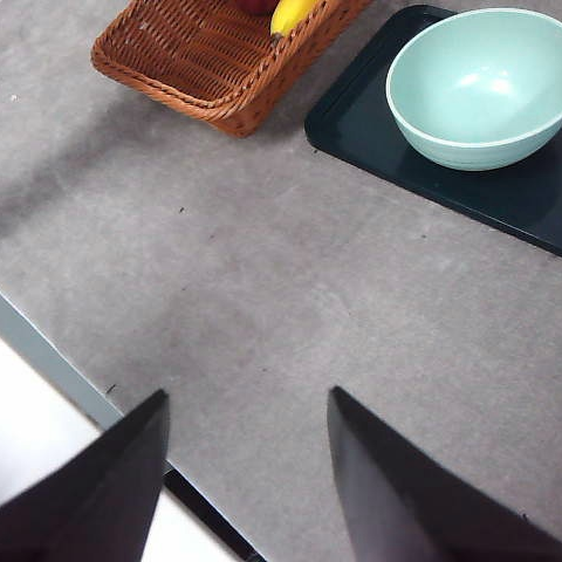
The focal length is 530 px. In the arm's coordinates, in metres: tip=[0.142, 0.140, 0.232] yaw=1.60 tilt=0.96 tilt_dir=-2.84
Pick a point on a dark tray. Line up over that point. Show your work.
Dark tray: pixel (549, 199)
Going straight down, the gripper lands at: (378, 521)
Offset right in the image ≈ 0.133 m
Offset up in the image ≈ 0.187 m
Image right, in the arm's axes = (cos(yaw), sin(yaw)) = (cos(1.60), sin(1.60)) = (-0.029, 1.000)
Image up, in the arm's axes = (-sin(yaw), cos(yaw)) = (-1.000, -0.029)
Move = offset right · image right + offset up · image up = 0.133 · (-0.029, 1.000) + 0.187 · (-1.000, -0.029) = (-0.191, 0.128) m
Goal = tip + move = (0.142, 0.140) + (-0.191, 0.128) = (-0.049, 0.268) m
Distance to move = √((-0.191)² + 0.128²) = 0.230 m
Lined up before the move (within 0.02 m)? 0.230 ≥ 0.02, so no
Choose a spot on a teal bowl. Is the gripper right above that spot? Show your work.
Teal bowl: pixel (489, 81)
Going straight down, the gripper lands at: (378, 521)
Offset right in the image ≈ 0.117 m
Offset up in the image ≈ 0.288 m
Image right, in the arm's axes = (cos(yaw), sin(yaw)) = (cos(1.60), sin(1.60)) = (-0.029, 1.000)
Image up, in the arm's axes = (-sin(yaw), cos(yaw)) = (-1.000, -0.029)
Move = offset right · image right + offset up · image up = 0.117 · (-0.029, 1.000) + 0.288 · (-1.000, -0.029) = (-0.291, 0.109) m
Goal = tip + move = (0.142, 0.140) + (-0.291, 0.109) = (-0.149, 0.249) m
Distance to move = √((-0.291)² + 0.109²) = 0.311 m
Lined up (within 0.02 m)? 0.311 ≥ 0.02, so no
